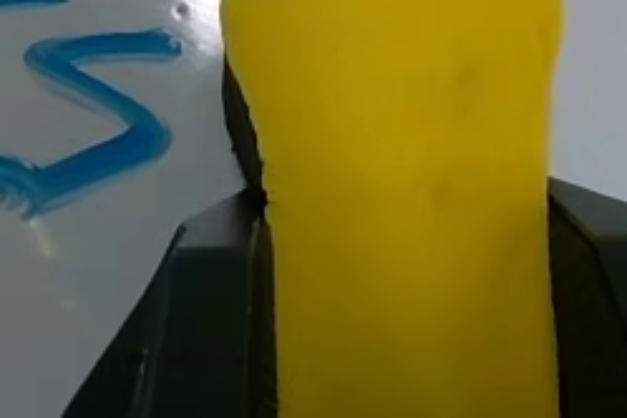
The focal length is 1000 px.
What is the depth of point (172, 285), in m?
0.079
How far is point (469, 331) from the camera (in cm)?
8.4
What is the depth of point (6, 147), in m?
0.105
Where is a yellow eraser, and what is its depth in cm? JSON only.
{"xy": [416, 285], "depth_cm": 8.4}
